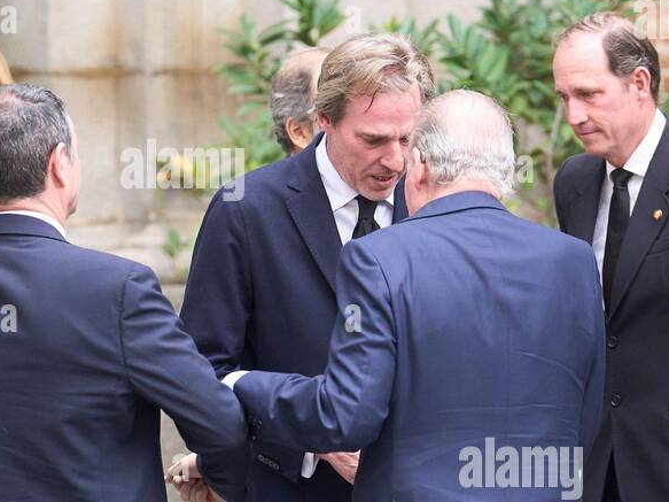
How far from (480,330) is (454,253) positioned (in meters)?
0.17

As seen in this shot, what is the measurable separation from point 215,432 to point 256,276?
4.09ft

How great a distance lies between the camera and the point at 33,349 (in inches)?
300

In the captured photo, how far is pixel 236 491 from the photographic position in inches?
325

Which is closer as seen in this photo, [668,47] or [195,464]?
[195,464]

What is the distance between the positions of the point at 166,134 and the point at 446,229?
7.89 m

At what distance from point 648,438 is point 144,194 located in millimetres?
6166

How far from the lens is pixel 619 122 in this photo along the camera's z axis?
10.2m

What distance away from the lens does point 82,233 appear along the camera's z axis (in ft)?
51.5

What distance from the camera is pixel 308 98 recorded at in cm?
1080

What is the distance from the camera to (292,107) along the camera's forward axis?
425 inches

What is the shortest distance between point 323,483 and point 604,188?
1.94 m

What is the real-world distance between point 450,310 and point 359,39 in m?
1.38

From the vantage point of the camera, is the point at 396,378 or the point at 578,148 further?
the point at 578,148

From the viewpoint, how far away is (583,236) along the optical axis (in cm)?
1044

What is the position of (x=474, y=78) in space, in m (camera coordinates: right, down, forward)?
(0.49, -0.60, 14.20)

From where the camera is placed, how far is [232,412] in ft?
25.7

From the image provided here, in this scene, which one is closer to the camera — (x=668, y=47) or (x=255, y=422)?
(x=255, y=422)

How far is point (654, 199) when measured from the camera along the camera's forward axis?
1009 cm

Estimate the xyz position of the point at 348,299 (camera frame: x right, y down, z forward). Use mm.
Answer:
(26, 92, 7761)

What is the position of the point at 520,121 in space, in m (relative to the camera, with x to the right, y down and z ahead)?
(0.65, -0.46, 14.27)
